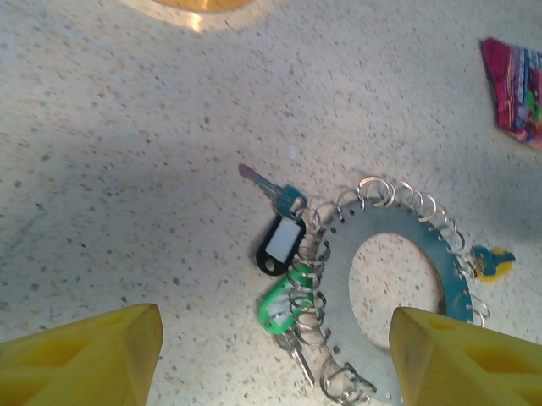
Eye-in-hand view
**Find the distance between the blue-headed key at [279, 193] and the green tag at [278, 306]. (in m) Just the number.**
0.074

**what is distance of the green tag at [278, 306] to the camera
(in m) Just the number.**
0.199

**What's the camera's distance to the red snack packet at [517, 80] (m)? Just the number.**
0.344

